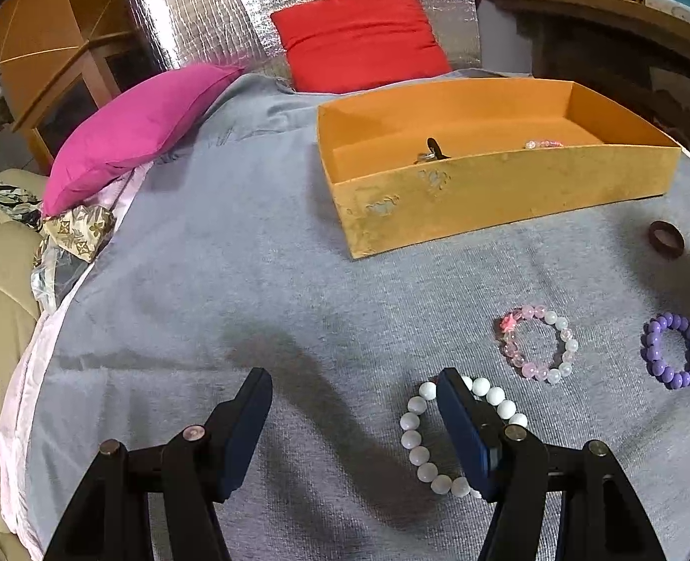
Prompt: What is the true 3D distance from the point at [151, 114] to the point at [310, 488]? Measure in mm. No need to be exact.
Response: In the real scene, the point at [151, 114] and the point at [310, 488] are separated by 488 millimetres, point to point.

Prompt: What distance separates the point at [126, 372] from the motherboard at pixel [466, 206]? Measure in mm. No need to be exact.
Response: I can't tell, because I don't see any motherboard.

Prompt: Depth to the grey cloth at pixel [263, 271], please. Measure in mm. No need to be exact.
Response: The grey cloth at pixel [263, 271] is at a depth of 239 millimetres.

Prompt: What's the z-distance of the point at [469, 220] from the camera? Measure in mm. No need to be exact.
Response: Along the camera's viewing axis, the point at [469, 220] is 198 millimetres out.

